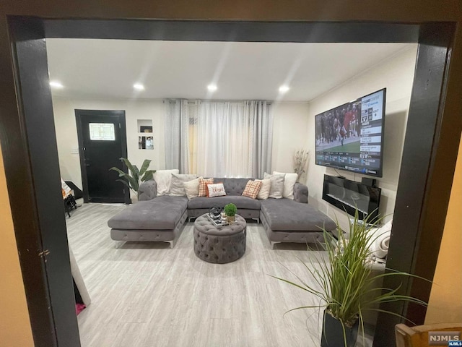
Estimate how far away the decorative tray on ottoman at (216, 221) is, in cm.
241.6
